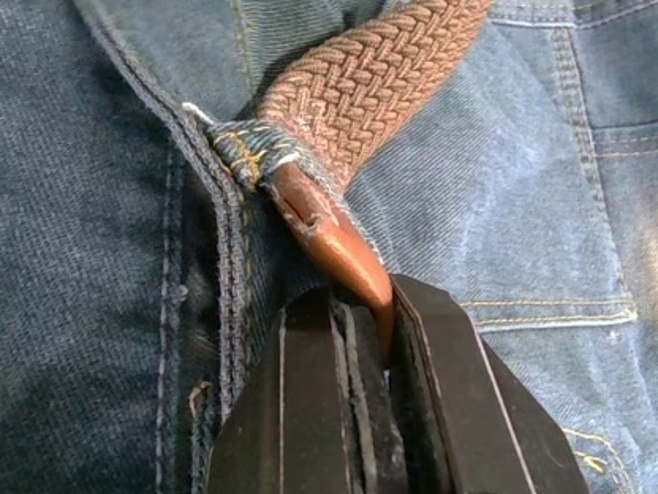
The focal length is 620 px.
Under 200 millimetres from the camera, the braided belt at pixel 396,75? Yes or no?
yes
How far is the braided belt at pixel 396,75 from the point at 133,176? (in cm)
6.1 centimetres
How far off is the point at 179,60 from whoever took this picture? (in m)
0.121 metres
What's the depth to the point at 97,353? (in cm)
9.4 centimetres
